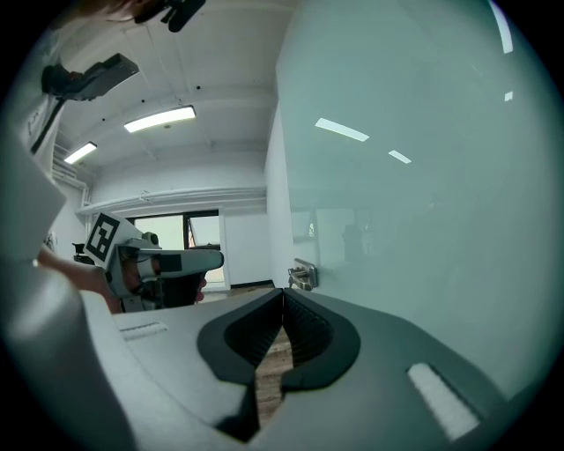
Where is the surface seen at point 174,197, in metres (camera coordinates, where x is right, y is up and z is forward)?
(-2.006, 0.456, 2.039)

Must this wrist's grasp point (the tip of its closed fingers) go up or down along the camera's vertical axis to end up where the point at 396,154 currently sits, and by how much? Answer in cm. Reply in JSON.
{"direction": "up", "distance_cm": 15.1}

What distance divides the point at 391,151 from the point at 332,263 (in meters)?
0.268

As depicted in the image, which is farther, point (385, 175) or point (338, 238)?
point (338, 238)

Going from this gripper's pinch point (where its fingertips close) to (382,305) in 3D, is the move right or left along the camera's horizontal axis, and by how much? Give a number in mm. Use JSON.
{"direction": "right", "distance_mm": 176}

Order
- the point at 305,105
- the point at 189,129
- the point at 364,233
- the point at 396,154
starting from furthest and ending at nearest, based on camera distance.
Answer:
the point at 189,129 → the point at 305,105 → the point at 364,233 → the point at 396,154

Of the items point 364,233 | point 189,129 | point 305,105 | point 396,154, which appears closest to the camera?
point 396,154

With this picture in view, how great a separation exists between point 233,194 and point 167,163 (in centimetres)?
165.9

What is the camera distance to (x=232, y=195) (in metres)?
2.400

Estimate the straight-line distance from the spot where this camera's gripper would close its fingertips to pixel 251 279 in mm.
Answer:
2681

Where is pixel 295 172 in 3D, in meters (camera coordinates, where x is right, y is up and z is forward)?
(0.046, 0.192, 0.490)

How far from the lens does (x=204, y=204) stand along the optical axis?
238.7 centimetres

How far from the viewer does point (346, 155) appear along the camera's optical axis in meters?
0.243

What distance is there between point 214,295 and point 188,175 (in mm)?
2368

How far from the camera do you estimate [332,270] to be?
31.6cm

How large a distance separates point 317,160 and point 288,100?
1.370 ft

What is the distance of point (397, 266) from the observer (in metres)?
0.156

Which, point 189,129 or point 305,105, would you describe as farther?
point 189,129

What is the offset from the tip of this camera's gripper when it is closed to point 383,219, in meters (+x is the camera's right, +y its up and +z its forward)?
(0.165, 0.057, 0.075)

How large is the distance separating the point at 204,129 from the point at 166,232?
2.239 metres

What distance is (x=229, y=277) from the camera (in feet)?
7.806

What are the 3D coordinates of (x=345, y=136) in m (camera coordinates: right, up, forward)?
(0.130, 0.178, 0.235)

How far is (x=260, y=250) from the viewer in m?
2.563

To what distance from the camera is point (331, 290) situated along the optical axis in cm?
31.8

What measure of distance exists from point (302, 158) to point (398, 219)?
0.358 metres

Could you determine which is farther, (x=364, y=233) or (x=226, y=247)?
(x=226, y=247)

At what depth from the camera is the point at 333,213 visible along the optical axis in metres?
0.303
